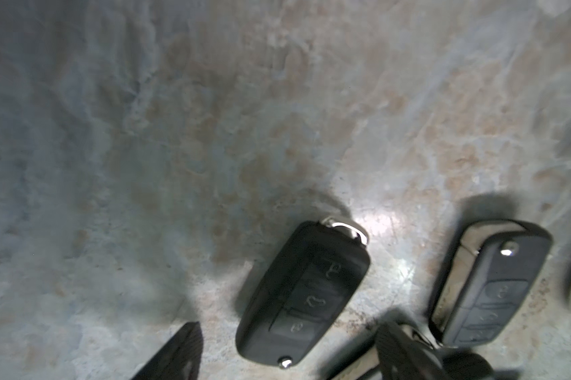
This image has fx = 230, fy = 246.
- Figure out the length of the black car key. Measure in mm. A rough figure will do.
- Roughly 68mm.
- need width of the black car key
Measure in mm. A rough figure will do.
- Roughly 33mm.
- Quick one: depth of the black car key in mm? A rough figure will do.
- Roughly 85mm.
